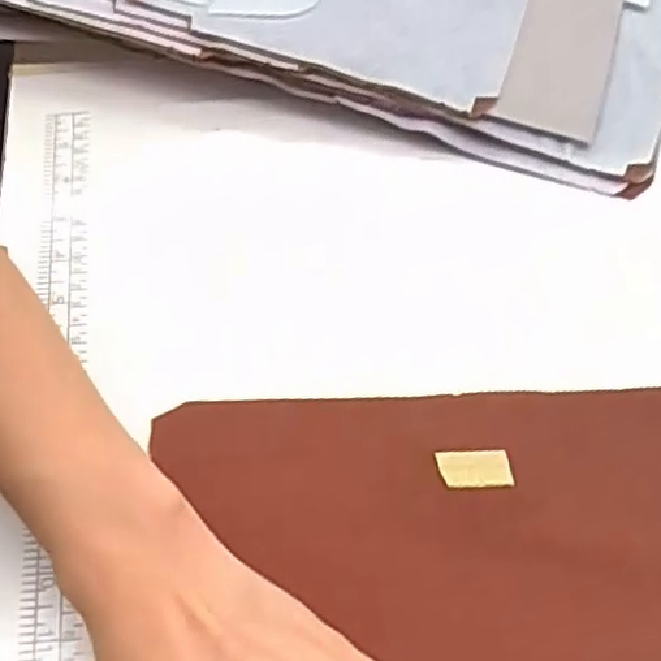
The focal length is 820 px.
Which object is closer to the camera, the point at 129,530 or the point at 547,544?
the point at 129,530

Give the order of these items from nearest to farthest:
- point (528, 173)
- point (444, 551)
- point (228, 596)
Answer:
point (228, 596) < point (444, 551) < point (528, 173)

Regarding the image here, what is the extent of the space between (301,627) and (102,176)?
31.3 centimetres

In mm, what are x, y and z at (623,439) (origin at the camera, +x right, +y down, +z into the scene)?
(110, 43, 329)

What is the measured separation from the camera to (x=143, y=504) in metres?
0.261

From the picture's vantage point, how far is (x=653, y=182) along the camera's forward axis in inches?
16.80

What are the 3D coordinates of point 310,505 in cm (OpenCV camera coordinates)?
(-0.9, 6.8, 31.3)

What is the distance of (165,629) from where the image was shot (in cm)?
22.9

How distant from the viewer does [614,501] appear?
1.039 feet

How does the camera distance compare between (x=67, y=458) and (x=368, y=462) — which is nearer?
(x=67, y=458)

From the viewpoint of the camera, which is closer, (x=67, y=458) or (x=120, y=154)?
(x=67, y=458)

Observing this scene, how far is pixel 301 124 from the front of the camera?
430 mm

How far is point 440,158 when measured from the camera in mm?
427

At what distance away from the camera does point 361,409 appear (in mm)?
334

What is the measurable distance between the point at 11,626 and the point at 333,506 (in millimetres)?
127

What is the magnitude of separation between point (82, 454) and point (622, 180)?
0.295m

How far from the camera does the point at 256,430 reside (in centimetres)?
33.0

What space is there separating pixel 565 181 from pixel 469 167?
0.046 metres

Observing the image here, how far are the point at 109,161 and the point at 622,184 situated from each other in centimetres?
27.0

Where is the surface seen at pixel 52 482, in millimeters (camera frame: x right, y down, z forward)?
(-90, 49, 251)

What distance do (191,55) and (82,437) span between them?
0.239 m

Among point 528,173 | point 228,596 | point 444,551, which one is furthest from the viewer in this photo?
point 528,173

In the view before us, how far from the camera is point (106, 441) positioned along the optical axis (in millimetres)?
271
